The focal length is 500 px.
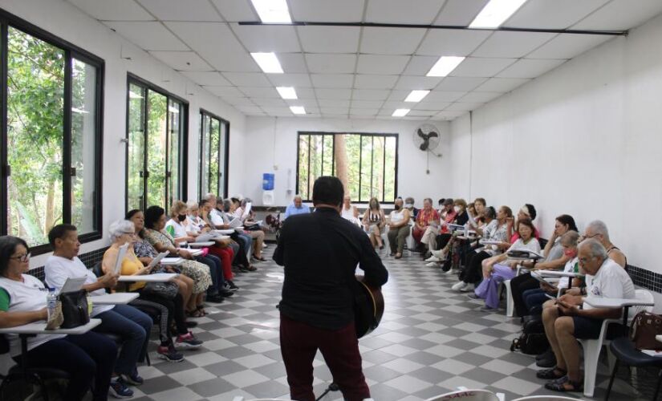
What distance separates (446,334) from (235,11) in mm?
3907

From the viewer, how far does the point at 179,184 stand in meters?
8.41

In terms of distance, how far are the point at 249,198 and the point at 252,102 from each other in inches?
98.0

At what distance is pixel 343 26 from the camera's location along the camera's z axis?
527 centimetres

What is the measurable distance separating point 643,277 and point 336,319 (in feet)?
13.3

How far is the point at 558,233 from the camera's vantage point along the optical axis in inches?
228

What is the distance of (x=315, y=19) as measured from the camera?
510cm

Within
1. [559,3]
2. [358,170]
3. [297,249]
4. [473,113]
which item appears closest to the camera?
[297,249]

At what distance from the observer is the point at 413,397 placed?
3.58 metres

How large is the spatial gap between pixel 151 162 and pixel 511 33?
5.05 m

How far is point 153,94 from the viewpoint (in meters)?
7.31

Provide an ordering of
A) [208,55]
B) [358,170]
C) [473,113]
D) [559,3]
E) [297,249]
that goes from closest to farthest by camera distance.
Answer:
[297,249] → [559,3] → [208,55] → [473,113] → [358,170]

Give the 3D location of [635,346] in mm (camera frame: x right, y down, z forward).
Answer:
(2077, 997, 3412)

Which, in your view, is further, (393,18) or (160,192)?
(160,192)

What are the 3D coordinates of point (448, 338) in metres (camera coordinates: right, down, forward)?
(1.18, 1.39, 5.07)

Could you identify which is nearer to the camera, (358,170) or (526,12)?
(526,12)

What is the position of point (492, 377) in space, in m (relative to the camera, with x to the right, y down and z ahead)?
(1.29, 1.41, 4.00)

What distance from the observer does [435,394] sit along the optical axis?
3.59 m

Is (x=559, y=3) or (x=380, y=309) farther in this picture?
(x=559, y=3)

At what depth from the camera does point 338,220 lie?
2.36m

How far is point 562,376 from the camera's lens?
3.98 metres

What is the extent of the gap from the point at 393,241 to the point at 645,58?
6746mm

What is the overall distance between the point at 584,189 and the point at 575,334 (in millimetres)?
2967
